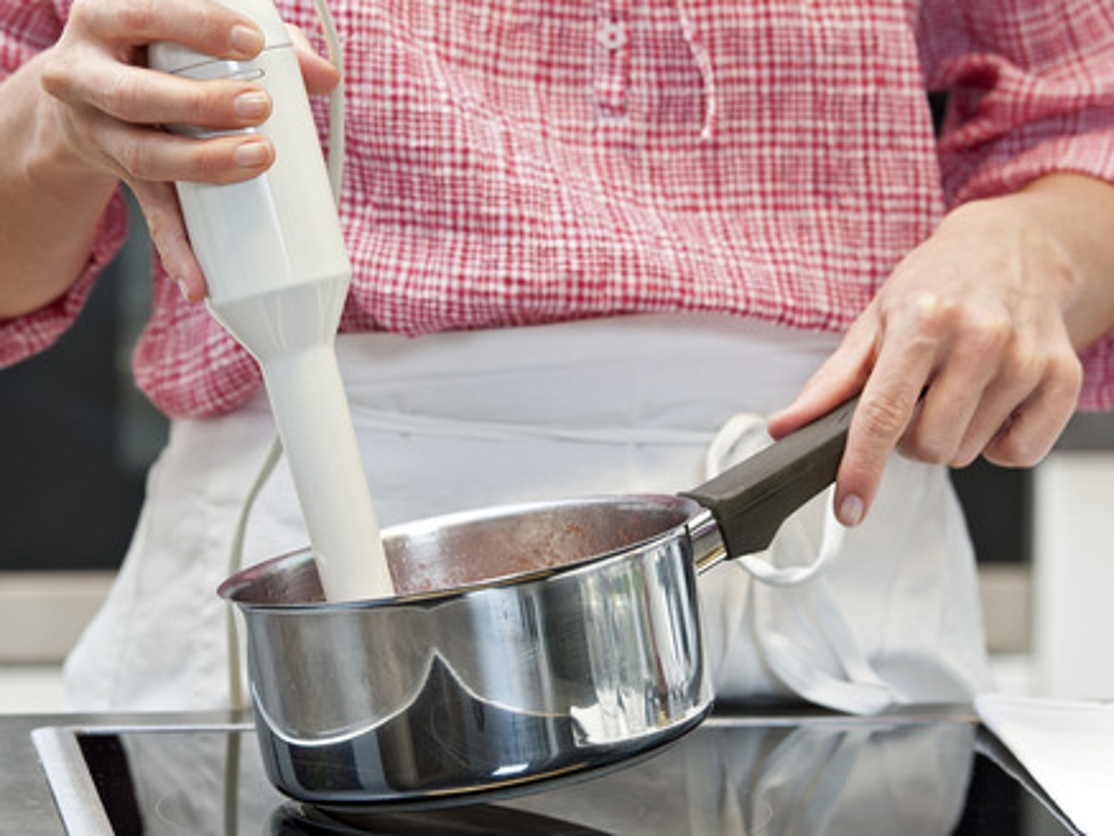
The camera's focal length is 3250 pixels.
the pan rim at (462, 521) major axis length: 0.2 meters
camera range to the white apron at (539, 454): 1.4 meters
